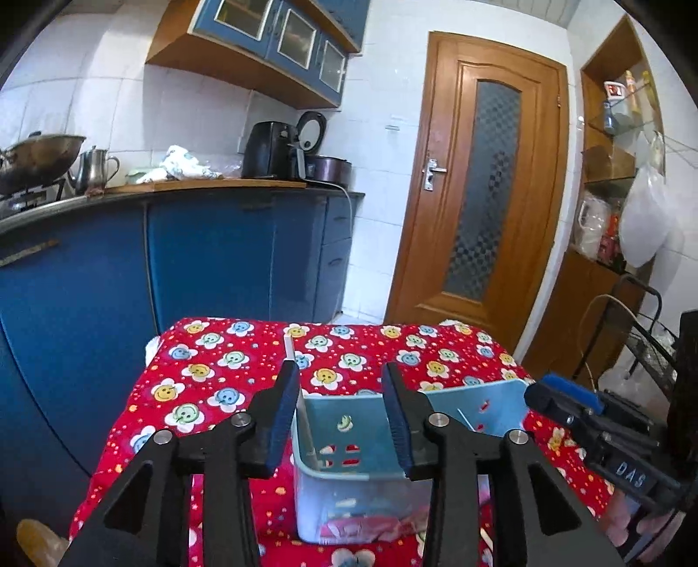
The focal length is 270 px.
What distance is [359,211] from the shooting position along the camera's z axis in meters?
1.52

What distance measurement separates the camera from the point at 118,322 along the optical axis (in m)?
0.43

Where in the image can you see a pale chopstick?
[289, 348]

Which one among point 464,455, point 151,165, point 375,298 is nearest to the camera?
point 464,455

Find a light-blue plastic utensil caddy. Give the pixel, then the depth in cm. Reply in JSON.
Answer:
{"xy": [344, 441], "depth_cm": 17.2}

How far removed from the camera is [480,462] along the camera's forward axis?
0.201 feet

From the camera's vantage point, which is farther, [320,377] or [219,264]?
[219,264]

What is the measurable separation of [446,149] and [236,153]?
109.5 cm

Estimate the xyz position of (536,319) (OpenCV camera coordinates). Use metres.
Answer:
(1.091, 0.116, 1.236)

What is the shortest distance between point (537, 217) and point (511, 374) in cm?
121.7

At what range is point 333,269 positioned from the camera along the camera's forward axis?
4.774ft

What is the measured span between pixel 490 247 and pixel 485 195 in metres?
0.28

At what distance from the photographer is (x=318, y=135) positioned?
4.553ft

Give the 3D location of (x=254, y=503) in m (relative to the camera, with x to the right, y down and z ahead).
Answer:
(-0.075, 0.173, 0.171)

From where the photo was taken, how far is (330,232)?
1279 mm

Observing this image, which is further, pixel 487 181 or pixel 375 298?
pixel 375 298

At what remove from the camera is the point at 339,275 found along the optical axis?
155.8 cm

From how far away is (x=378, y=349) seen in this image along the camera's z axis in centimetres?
39.8

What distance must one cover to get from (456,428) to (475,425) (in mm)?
165
